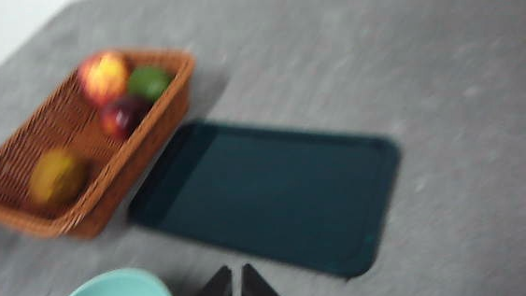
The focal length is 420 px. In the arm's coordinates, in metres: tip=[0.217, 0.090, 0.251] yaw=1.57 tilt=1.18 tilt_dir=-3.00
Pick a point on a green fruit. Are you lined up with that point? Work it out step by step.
Green fruit: at (149, 81)
Where the gripper would land, going straight down: below the picture
Offset right in the picture ≈ -0.161 m
Offset up in the picture ≈ 0.392 m
Picture right, in the arm's axes = (cos(yaw), sin(yaw)) = (cos(1.57), sin(1.57)) = (0.001, 1.000)
Picture up, in the arm's axes = (-sin(yaw), cos(yaw)) = (-1.000, 0.001)
Move = offset right × picture right + offset up × picture up = -0.161 × (0.001, 1.000) + 0.392 × (-1.000, 0.001) = (-0.392, -0.161) m
New position = tip + move = (0.217, 0.090) + (-0.392, -0.161) = (-0.175, -0.071) m
Distance to move = √((-0.392)² + (-0.161)²) = 0.424 m
Lined up (within 0.02 m)? 0.424 ≥ 0.02, so no
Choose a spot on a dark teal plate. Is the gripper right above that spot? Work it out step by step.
Dark teal plate: at (298, 198)
Where the gripper would land, going straight down: below the picture
Offset right in the picture ≈ -0.006 m
Offset up in the picture ≈ 0.215 m
Picture right, in the arm's axes = (cos(yaw), sin(yaw)) = (cos(1.57), sin(1.57)) = (0.001, 1.000)
Picture up, in the arm's axes = (-sin(yaw), cos(yaw)) = (-1.000, 0.001)
Move = offset right × picture right + offset up × picture up = -0.006 × (0.001, 1.000) + 0.215 × (-1.000, 0.001) = (-0.215, -0.006) m
New position = tip + move = (0.217, 0.090) + (-0.215, -0.006) = (0.002, 0.084) m
Distance to move = √((-0.215)² + (-0.006)²) = 0.215 m
Lined up (within 0.02 m)? 0.215 ≥ 0.02, so no
